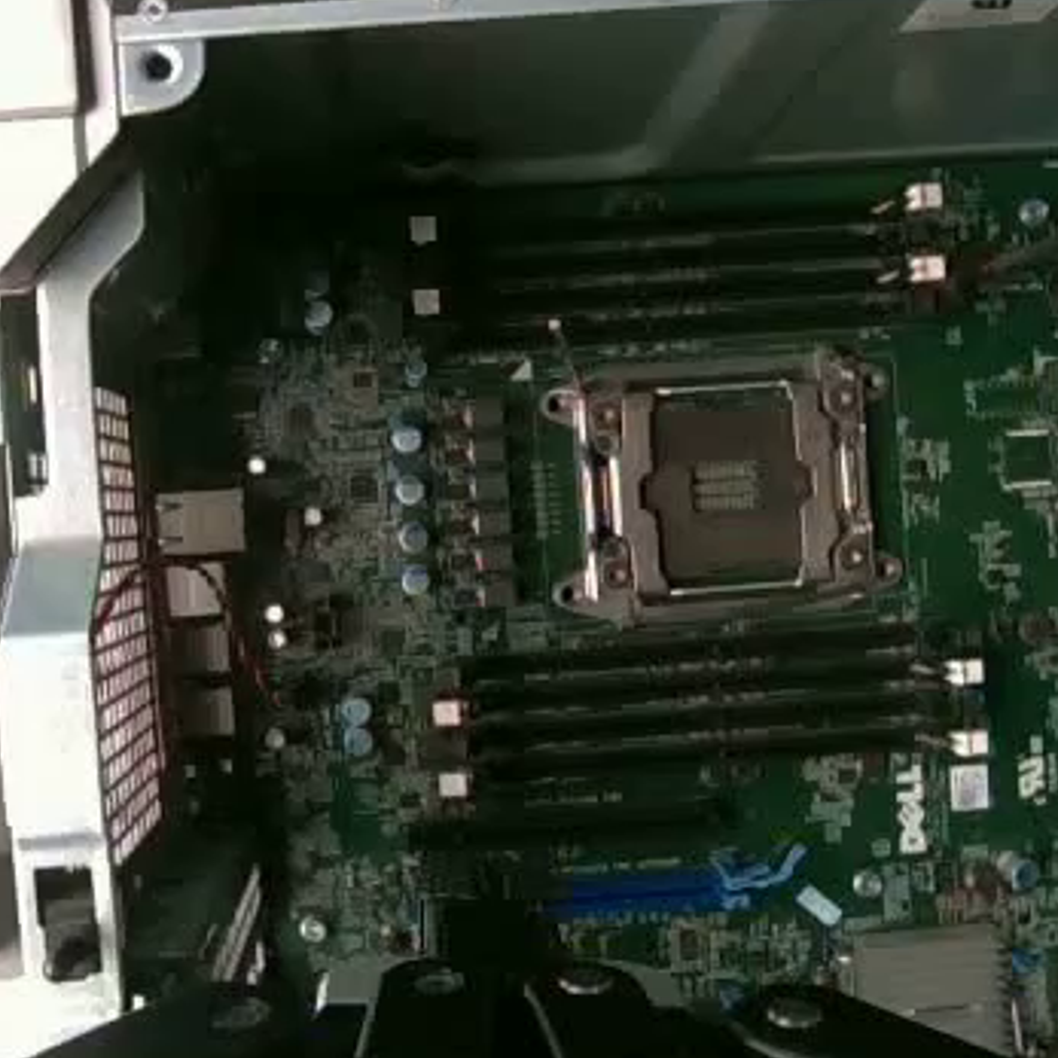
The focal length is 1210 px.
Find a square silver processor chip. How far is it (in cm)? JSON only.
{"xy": [721, 486], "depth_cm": 35.0}
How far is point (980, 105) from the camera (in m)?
0.31
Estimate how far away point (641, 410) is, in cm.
34.8
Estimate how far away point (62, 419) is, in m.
0.22
